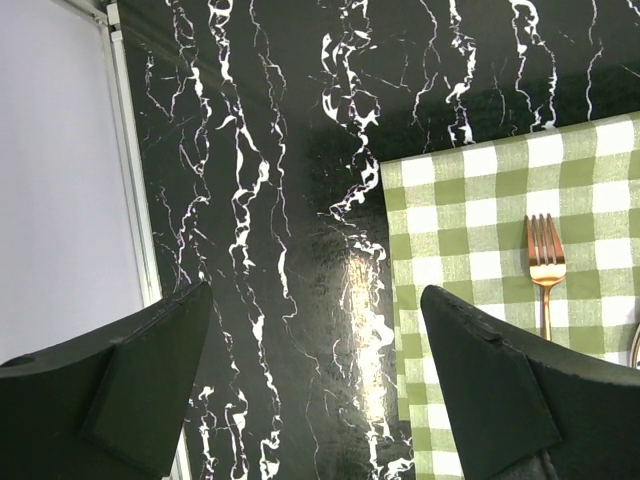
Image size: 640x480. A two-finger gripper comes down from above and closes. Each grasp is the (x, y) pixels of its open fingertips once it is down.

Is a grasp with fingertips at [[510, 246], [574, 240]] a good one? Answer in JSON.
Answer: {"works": true}

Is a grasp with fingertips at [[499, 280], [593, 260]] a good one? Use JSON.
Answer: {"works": true}

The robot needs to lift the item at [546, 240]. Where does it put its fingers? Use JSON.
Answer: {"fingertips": [[513, 266], [574, 262]]}

